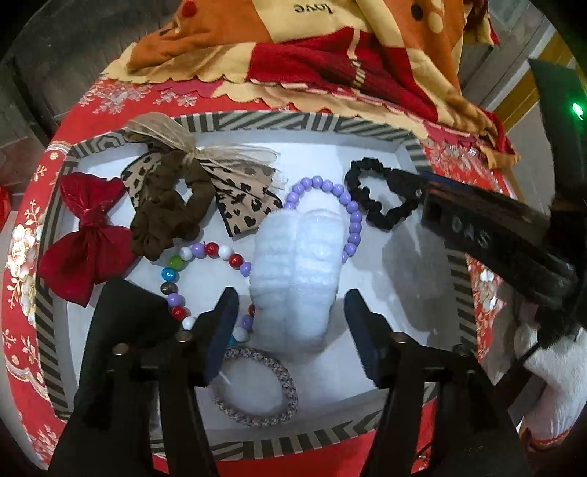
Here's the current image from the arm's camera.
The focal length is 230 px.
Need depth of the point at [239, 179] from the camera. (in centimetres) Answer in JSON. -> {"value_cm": 14.5}
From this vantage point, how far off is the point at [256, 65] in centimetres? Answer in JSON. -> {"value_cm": 20.5}
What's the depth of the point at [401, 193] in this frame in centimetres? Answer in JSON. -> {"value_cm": 15.0}
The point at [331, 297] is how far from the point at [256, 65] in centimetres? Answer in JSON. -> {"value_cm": 26.0}
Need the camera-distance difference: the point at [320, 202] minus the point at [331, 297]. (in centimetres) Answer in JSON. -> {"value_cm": 6.4}
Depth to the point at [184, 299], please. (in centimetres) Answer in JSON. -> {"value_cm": 13.3}
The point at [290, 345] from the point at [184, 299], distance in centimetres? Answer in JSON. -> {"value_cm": 7.6}
